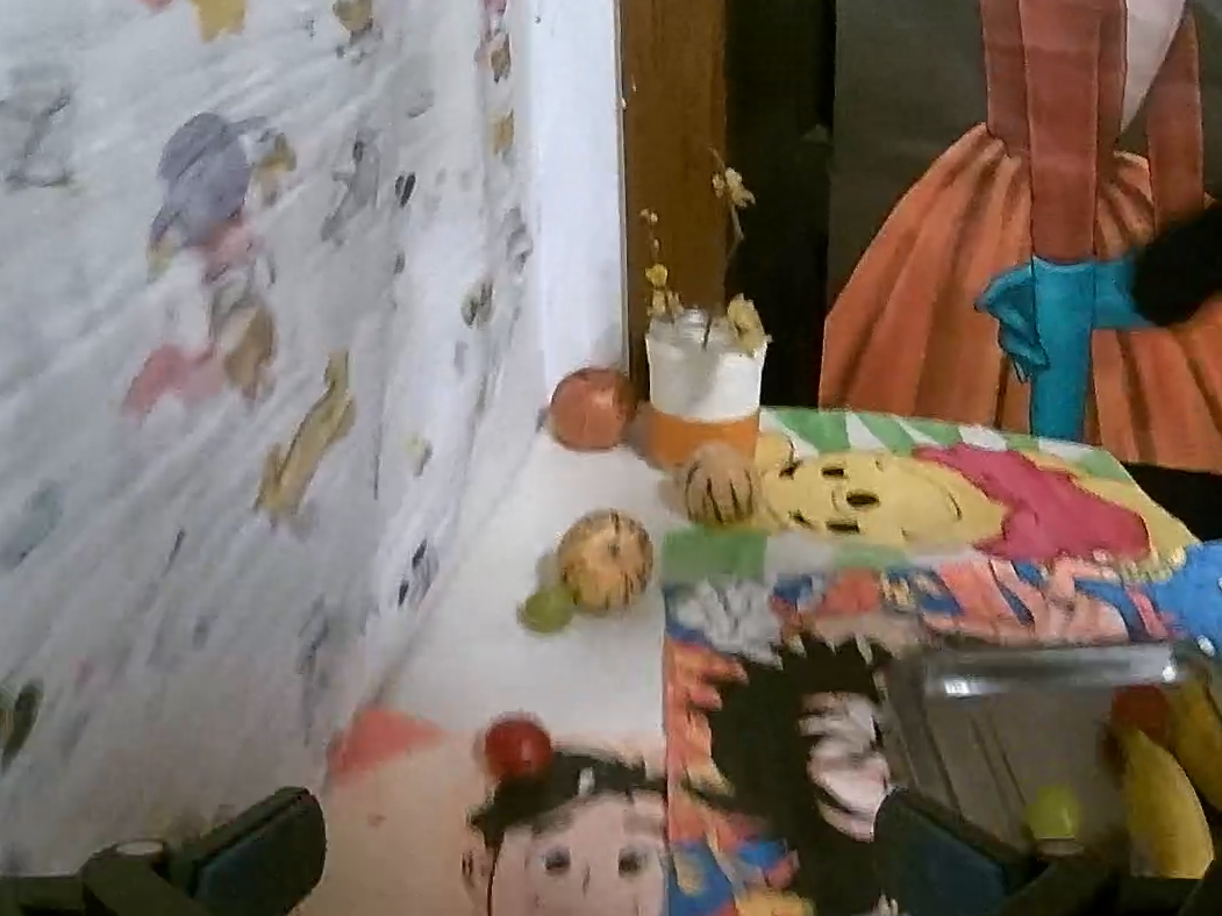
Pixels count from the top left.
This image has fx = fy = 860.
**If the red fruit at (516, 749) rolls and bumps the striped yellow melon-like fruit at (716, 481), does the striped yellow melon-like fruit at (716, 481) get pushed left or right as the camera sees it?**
right

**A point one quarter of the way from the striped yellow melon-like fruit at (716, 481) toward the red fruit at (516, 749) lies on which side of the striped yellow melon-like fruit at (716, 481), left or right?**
left

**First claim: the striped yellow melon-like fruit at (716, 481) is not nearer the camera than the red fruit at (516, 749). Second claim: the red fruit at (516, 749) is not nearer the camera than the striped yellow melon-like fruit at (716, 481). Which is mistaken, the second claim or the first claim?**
the second claim

